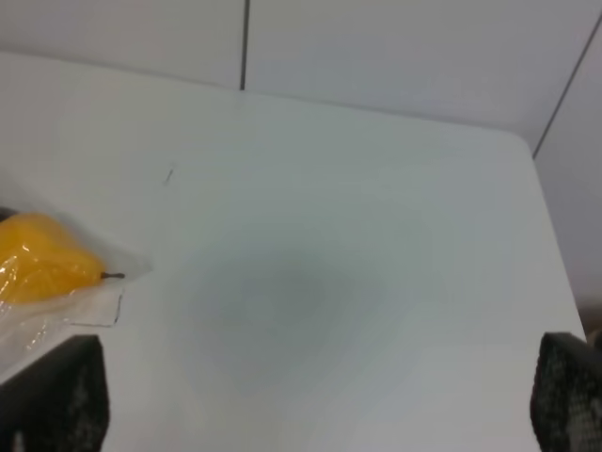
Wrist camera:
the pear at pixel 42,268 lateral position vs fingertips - 21 centimetres left.
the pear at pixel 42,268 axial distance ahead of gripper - 33 centimetres.
